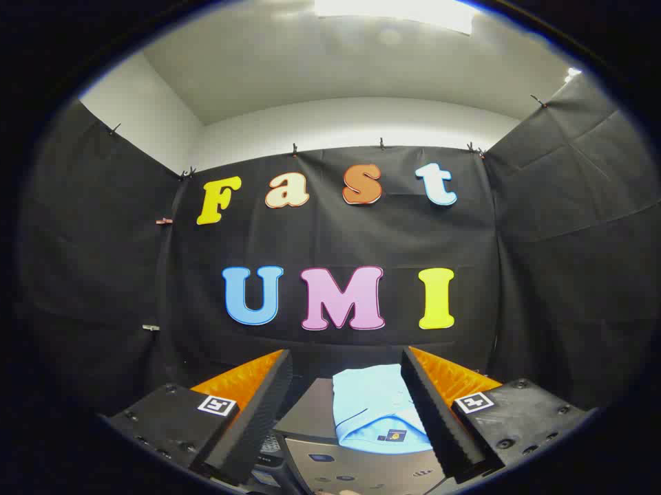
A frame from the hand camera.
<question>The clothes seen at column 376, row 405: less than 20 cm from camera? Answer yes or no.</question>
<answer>no</answer>
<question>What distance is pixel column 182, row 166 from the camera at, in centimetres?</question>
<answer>203.4 cm</answer>
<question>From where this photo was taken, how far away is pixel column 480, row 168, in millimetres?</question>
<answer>983 mm</answer>
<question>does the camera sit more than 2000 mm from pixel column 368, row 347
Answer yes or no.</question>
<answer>no</answer>
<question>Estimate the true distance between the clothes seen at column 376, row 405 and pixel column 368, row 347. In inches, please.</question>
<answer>20.4 in</answer>
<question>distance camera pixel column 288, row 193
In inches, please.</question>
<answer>44.7 in</answer>
